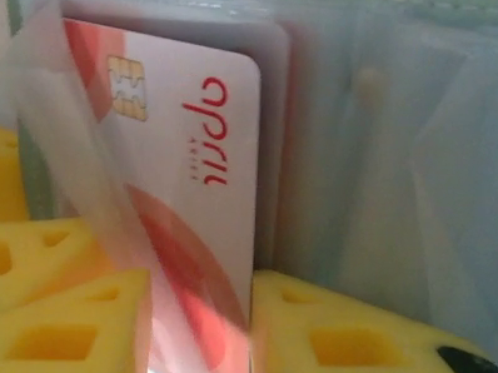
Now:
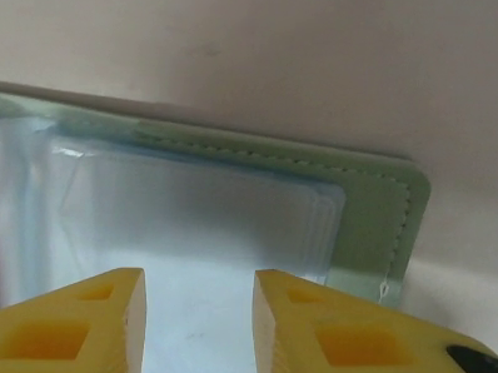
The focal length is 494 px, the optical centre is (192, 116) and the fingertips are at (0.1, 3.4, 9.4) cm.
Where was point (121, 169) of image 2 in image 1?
out of view
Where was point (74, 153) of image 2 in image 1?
[452, 48]
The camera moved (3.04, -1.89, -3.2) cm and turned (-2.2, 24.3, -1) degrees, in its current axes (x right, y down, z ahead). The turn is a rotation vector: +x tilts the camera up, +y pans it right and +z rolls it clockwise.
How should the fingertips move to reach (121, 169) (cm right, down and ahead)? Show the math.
Match in image 1: out of view, so can't triangulate
Depth ≈ 10.5 cm
Right of the camera = (x - centre x) · depth / focal length = (121 - 192) · 10.5 / 494 = -1.5 cm
Down from the camera = (y - centre y) · depth / focal length = (169 - 116) · 10.5 / 494 = 1.1 cm
Offset = (right, down, depth) - fingertips = (-1.5, 1.1, 10.5) - (0.1, 3.4, 9.4) = (-1.6, -2.3, 1.1) cm
Between the fingers? no
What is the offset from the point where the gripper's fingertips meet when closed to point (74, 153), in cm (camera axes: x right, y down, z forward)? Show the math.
Match in image 1: (452, 48)
Lens distortion: small
With the camera's turn undone = (452, 48) rotated by (2.2, -24.3, 1) degrees = (224, 40)
Parallax in x = 224 - 74 = 150 px
Pixels from centre = 224 - 192 = 32 px
Depth = (focal length · move right - pixels from centre · move ahead) / parallax = (494 · 3.04 - 32 · (-3.2)) / 150 = (1501.76 - (-102.4)) / 150 = 1604.16 / 150 = 10.7 cm
Right of the camera = (x - centre x) · depth / focal length = (74 - 192) · 10.7 / 494 = -2.6 cm
Down from the camera = (y - centre y) · depth / focal length = (153 - 116) · 10.7 / 494 = 0.8 cm
Offset = (right, down, depth) - fingertips = (-2.6, 0.8, 10.7) - (0.1, 3.4, 9.4) = (-2.7, -2.6, 1.3) cm
Between the fingers? no
